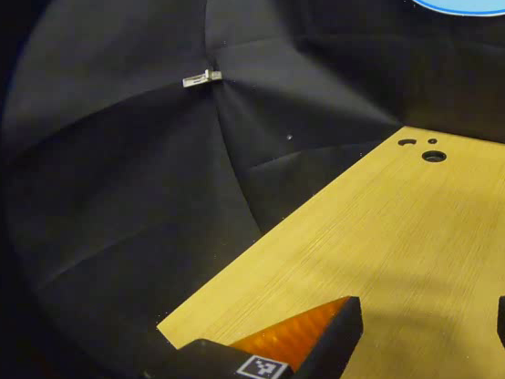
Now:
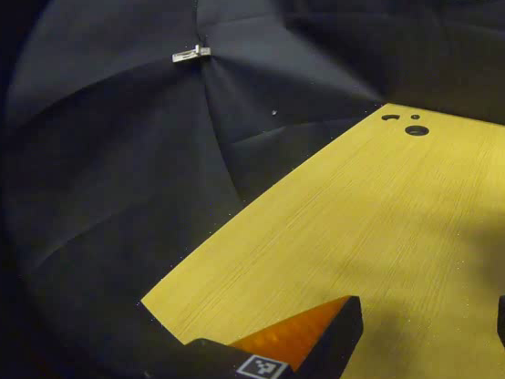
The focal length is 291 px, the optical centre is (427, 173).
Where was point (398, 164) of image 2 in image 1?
[418, 189]
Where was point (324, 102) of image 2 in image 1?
[339, 126]
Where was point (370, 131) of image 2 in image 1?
[388, 156]
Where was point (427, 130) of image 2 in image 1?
[444, 155]
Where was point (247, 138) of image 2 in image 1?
[263, 163]
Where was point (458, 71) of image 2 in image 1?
[476, 93]
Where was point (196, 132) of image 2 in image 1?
[210, 157]
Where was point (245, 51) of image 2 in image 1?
[256, 75]
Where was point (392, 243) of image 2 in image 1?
[408, 280]
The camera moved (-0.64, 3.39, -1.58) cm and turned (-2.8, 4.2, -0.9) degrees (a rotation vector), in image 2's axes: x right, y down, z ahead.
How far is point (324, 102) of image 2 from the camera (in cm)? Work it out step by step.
In image 1: (339, 126)
Lens distortion: too large to triangulate
Depth by eye ≈ 71.0 cm
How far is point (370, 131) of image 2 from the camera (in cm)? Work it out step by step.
In image 1: (388, 156)
Lens distortion: too large to triangulate
Depth by eye ≈ 64.7 cm
